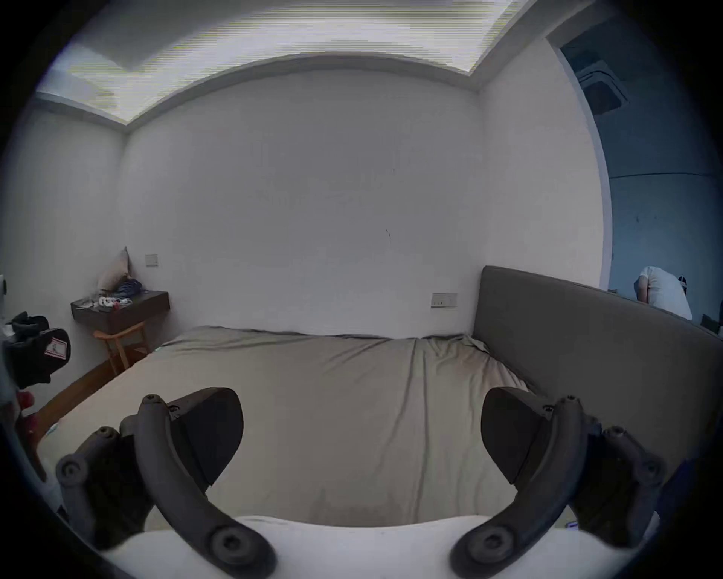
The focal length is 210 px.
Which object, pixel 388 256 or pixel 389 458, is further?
pixel 388 256

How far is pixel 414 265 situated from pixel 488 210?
0.654m

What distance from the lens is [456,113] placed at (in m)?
1.046

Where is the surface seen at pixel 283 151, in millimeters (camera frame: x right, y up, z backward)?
(-473, 842, -1074)

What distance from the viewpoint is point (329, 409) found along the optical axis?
0.680m

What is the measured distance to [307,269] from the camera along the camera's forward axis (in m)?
1.229

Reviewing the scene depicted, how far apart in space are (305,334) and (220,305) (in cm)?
62.6

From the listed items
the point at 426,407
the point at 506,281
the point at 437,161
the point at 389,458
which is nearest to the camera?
the point at 389,458

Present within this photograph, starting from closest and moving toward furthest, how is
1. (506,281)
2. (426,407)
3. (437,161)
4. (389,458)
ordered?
1. (389,458)
2. (426,407)
3. (506,281)
4. (437,161)

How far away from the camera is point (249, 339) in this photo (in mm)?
1150

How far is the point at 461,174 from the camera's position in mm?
1143

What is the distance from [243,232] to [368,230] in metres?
0.769

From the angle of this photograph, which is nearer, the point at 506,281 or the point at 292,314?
the point at 506,281

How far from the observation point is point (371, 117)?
3.443ft

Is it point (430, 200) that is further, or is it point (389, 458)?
point (430, 200)

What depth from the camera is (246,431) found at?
0.521 metres

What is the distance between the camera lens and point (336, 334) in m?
1.321

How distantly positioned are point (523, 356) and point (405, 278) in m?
0.790

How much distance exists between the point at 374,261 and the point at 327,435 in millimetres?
936

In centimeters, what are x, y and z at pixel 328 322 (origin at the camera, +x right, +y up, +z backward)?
(-20.3, -19.7, -130.2)

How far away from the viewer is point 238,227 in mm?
1153

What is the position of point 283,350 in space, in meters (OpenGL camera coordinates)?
(-0.424, -0.325, -1.084)

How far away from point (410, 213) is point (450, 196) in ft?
0.959
